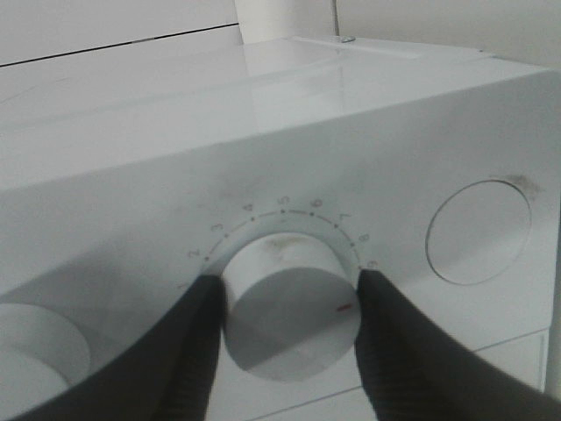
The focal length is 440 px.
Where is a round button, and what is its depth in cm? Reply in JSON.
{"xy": [479, 228], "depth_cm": 13.0}
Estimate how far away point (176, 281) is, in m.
0.115
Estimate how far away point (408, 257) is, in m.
0.128
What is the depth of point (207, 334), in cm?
9.7
